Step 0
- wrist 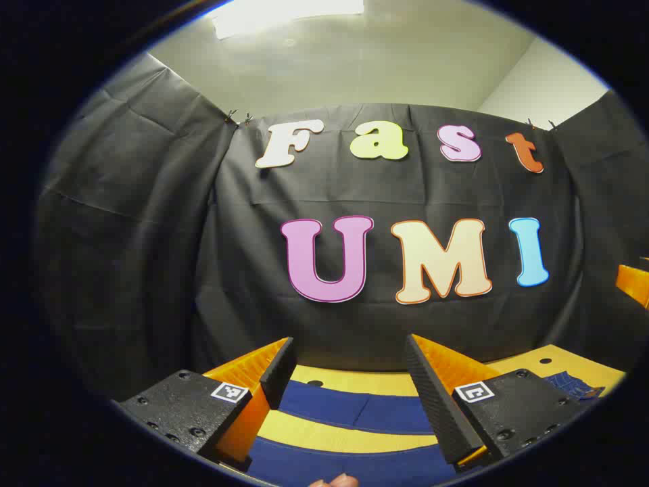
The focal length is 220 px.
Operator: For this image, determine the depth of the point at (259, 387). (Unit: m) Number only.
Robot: 0.076
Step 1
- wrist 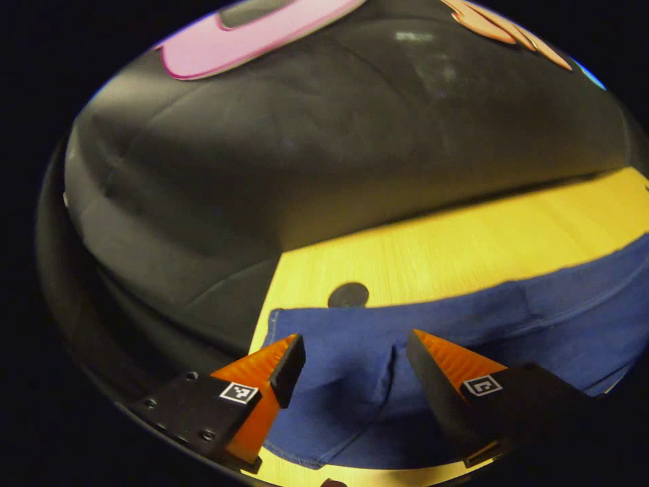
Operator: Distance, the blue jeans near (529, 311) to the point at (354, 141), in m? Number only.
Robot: 0.292
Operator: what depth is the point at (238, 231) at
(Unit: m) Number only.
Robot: 0.363
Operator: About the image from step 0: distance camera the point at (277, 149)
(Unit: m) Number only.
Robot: 0.464
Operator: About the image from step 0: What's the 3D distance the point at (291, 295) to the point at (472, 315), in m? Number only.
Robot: 0.344
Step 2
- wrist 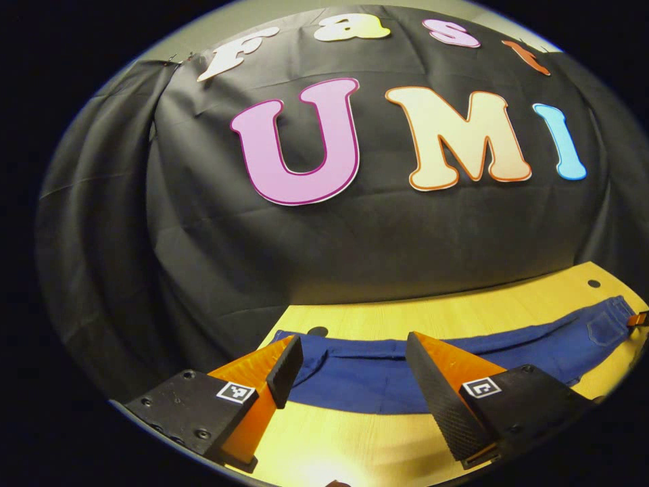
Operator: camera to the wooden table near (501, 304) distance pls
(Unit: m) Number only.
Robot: 0.396
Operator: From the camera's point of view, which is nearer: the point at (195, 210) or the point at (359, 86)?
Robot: point at (359, 86)
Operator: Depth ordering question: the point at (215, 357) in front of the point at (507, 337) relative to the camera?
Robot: no
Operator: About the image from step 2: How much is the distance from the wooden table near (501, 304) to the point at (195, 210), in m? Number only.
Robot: 0.902
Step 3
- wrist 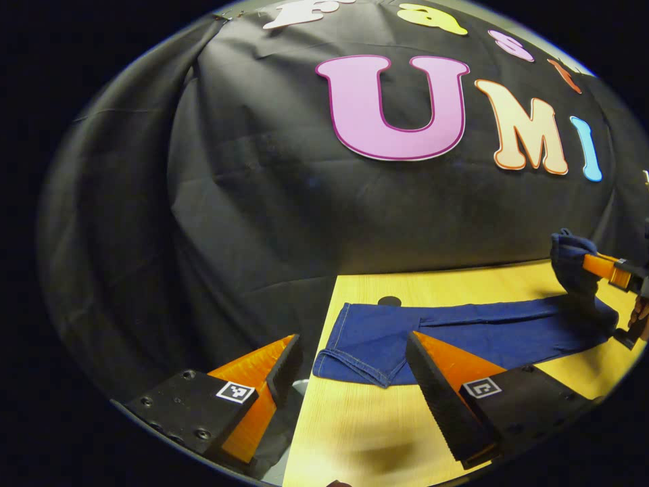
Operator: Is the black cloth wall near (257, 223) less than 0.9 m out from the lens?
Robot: yes
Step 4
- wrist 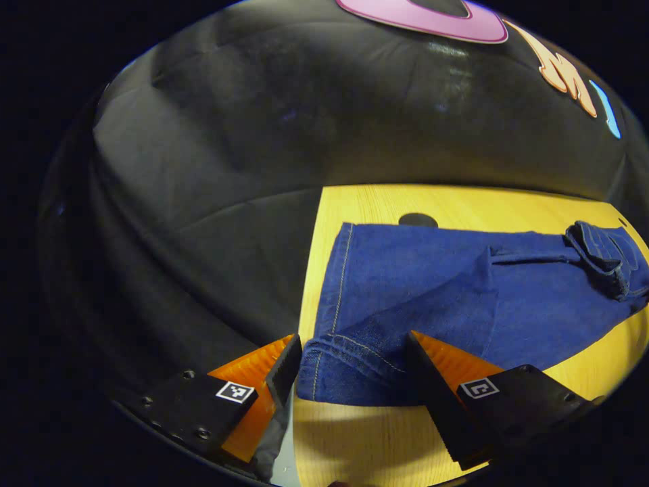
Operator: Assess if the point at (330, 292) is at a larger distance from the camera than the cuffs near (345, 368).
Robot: yes
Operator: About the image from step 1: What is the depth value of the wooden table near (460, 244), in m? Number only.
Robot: 0.253
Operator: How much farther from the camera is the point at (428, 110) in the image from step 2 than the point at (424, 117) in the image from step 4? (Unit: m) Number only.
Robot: 0.090
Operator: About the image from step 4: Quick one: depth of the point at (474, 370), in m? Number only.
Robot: 0.068
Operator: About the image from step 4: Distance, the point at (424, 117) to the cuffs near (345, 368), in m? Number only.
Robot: 0.375
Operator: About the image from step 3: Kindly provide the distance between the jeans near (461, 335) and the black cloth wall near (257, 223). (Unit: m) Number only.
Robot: 0.549
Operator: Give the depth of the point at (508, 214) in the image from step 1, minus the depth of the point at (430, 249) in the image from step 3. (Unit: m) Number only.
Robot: -0.266
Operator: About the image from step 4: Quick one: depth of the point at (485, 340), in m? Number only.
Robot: 0.123
